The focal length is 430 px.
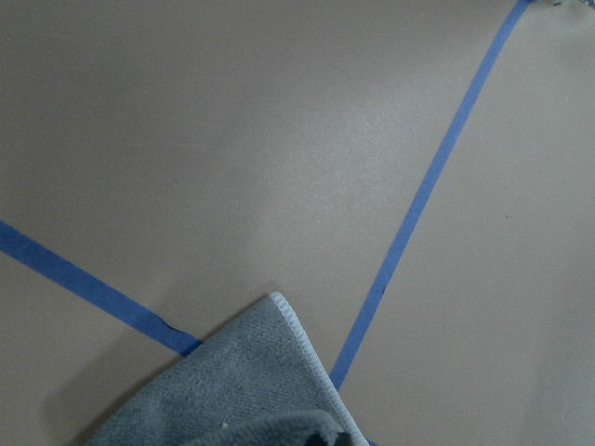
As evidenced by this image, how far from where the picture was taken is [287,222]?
0.239 metres

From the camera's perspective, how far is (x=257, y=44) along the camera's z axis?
238 mm

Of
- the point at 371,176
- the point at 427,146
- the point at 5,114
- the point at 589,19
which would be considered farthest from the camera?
the point at 589,19

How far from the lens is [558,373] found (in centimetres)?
33.3

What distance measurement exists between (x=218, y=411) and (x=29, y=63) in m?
0.180

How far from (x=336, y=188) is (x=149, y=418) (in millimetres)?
154

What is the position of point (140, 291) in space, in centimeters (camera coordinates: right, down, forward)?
(-7.3, 3.1, 20.2)

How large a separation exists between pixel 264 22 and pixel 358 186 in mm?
107

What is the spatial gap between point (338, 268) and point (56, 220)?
14.7cm

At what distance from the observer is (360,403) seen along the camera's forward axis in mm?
251

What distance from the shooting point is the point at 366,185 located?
265 mm

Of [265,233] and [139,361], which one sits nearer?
[139,361]

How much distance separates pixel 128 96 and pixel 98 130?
0.074 ft

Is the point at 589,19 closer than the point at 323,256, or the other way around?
the point at 323,256

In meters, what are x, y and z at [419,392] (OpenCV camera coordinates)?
(0.077, 0.106, 0.272)

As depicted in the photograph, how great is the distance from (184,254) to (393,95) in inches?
6.57

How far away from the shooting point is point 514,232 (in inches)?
12.66

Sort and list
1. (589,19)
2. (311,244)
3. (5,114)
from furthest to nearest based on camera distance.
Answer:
(589,19)
(311,244)
(5,114)

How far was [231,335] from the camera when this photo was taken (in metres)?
0.216

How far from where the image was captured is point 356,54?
26.7 cm

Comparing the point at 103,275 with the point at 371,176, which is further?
the point at 371,176

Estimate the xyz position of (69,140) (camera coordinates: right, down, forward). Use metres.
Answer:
(-0.102, -0.038, 0.194)

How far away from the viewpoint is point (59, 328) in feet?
0.611
